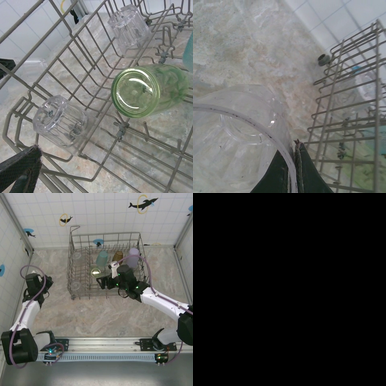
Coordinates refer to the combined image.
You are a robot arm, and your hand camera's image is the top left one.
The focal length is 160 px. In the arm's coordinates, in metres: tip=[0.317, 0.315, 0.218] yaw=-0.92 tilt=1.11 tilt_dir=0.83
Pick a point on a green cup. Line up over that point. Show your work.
Green cup: at (150, 94)
Spot straight below the gripper: (160, 186)
Error right in the picture ≈ 0.020 m (measured in the arm's xy plane; from this camera angle, the point appears left of the landing spot)
Error up in the picture ≈ 0.079 m
Picture right, in the arm's axes = (cos(yaw), sin(yaw)) = (cos(-0.92), sin(-0.92)) = (0.606, -0.796)
Picture up, in the arm's axes = (-sin(yaw), cos(yaw)) = (0.796, 0.606)
Move = error right * picture right + error up * picture up = 0.020 * (0.606, -0.796) + 0.079 * (0.796, 0.606) = (0.075, 0.032) m
Goal = tip + move = (0.317, 0.315) + (0.075, 0.032) = (0.392, 0.347) m
Distance to move = sqrt(0.075^2 + 0.032^2) = 0.082 m
Lined up before moving (within 0.02 m)? 0.082 >= 0.02, so no
